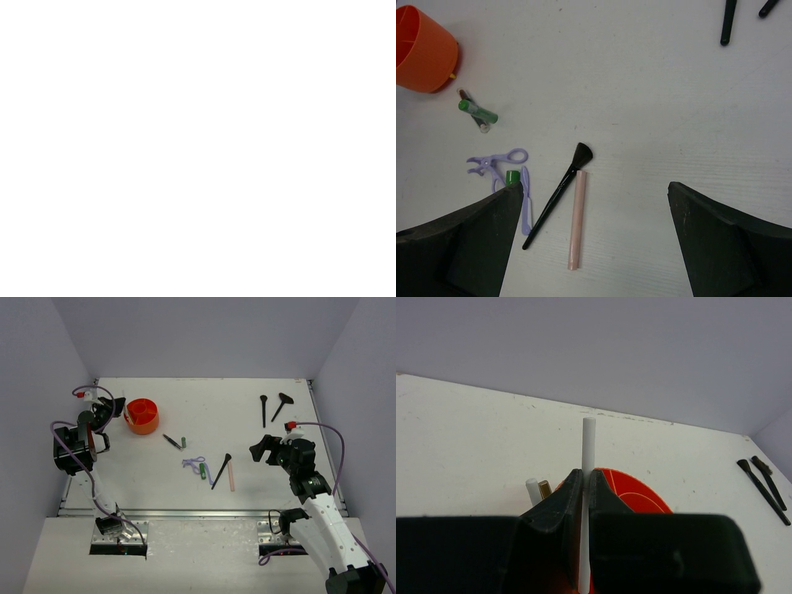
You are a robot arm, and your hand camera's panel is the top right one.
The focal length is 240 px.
1. How far ahead of the fingertips is the pink stick at pixel (577, 220), measured along the gripper's pointing direction? Report lengths in cm. Reply in plain English.
Around 6.4 cm forward.
2. I'm aiming for the black brush at pixel (558, 193): left or right from here? Reply in plain English.
Looks like left.
3. Would moving the gripper 20 cm in its pointing direction leave it still before the green tube at pixel (512, 178)? (yes/no)
No.
